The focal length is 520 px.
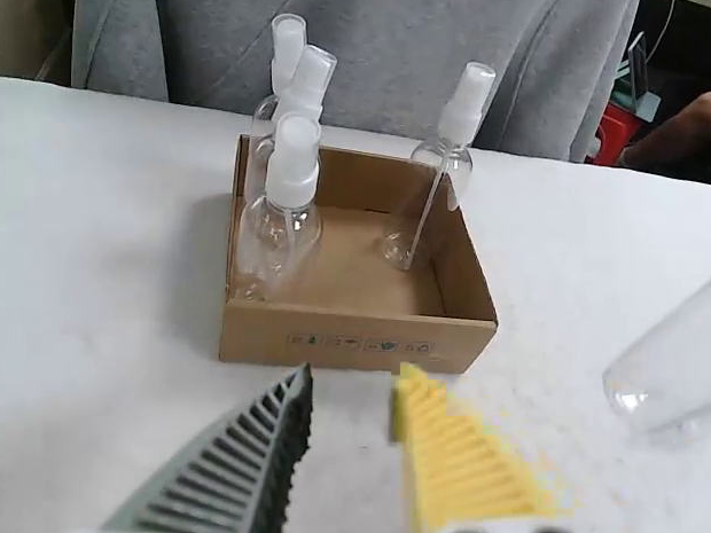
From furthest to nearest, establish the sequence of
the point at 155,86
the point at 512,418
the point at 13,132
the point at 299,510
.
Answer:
the point at 155,86, the point at 13,132, the point at 512,418, the point at 299,510

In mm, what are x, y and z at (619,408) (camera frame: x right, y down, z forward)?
(174, 93, 341)

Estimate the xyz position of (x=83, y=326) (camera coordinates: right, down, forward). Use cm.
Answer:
(-15.4, 3.4, 29.4)

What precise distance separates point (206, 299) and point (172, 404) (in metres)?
0.074

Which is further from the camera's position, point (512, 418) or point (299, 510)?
point (512, 418)

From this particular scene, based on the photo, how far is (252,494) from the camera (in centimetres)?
8.4

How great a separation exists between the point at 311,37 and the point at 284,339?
0.282 m

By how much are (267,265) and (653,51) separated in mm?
2036

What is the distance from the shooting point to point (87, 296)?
307 millimetres

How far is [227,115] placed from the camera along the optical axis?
0.472m

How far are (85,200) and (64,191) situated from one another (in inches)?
0.61

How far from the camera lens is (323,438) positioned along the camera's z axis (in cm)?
28.0

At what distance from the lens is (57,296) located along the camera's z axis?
30.3 cm

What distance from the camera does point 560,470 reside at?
0.985 feet

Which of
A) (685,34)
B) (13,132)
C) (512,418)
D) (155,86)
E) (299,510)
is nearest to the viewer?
(299,510)

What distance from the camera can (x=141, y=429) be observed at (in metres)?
0.262

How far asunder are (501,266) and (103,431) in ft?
0.980

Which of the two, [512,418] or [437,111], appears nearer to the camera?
[512,418]

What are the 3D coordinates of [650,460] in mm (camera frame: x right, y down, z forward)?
(182, 119, 319)

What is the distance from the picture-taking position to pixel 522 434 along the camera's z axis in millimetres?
310

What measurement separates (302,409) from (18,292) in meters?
0.260

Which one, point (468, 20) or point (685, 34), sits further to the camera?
point (685, 34)

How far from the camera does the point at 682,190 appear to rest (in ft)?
1.884
